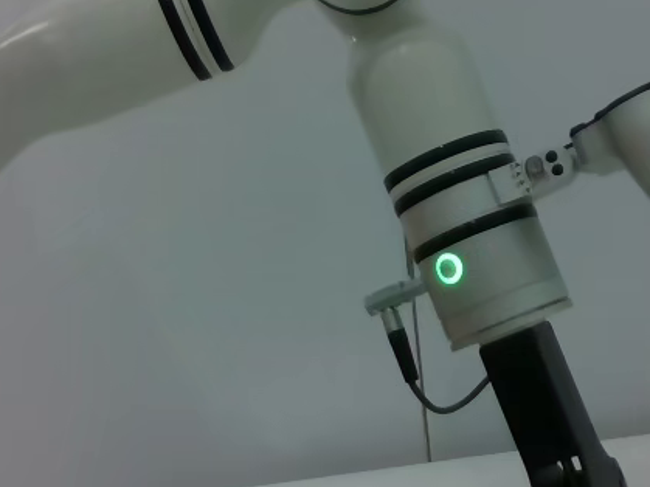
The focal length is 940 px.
Tell me the distance between the camera and point (345, 480).
A) 446 mm
B) 829 mm
Answer: B)
What's the camera's distance to point (432, 196)?
A) 658 mm
B) 971 mm
C) 302 mm
D) 445 mm
Answer: D)
Compare the depth of point (48, 42) and point (573, 197). Which is farther?
A) point (48, 42)
B) point (573, 197)
Answer: B)
Distance of point (335, 53) from the lens?
A) 791 mm
B) 419 mm
C) 222 mm
Answer: A)
Depth of point (563, 79) from the viewer?
A) 1651 mm
B) 801 mm
Answer: B)
Can you measure point (432, 196) to point (48, 42)?
A) 121 mm
B) 184 mm
Answer: B)
How far does point (59, 430) lie from the point of view of this shot?
A) 180 mm
B) 846 mm
C) 302 mm
D) 505 mm
Answer: B)
Please compute the straight-line distance between point (335, 53) and point (573, 197).
A) 241 mm
B) 583 mm
C) 375 mm
Answer: A)
